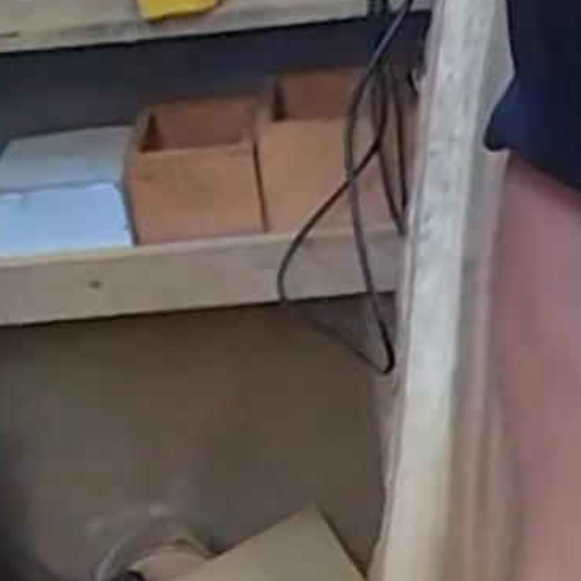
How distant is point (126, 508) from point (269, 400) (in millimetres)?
271

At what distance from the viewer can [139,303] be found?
1101 mm

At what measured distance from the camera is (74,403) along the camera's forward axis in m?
1.52

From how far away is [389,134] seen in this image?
3.323 ft

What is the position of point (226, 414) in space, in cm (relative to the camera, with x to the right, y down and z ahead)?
(-8.4, 16.4, 150.0)

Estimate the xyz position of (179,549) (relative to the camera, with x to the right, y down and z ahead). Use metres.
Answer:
(-0.145, 0.336, 1.480)

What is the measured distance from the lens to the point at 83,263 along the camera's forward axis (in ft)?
3.61

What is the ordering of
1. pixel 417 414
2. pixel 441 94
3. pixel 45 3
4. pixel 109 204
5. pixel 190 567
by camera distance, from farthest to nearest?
pixel 190 567
pixel 109 204
pixel 45 3
pixel 417 414
pixel 441 94

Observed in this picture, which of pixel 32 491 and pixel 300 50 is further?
pixel 32 491

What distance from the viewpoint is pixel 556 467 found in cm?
33.2

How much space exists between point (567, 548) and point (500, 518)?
1.965 feet

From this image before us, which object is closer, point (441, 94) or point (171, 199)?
point (441, 94)

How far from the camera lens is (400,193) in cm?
104.2

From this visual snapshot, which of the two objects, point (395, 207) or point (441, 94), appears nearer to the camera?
point (441, 94)

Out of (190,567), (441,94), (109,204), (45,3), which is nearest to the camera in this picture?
(441,94)

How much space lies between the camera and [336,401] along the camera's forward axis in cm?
143.8

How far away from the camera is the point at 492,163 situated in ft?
2.62

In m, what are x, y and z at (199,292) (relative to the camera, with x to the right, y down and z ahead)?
(-0.088, 0.001, 1.090)

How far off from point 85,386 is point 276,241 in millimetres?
532

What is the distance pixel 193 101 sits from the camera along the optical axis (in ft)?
3.84

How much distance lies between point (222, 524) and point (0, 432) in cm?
32.9

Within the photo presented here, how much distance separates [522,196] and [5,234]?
0.76 metres

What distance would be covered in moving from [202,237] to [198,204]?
33 millimetres
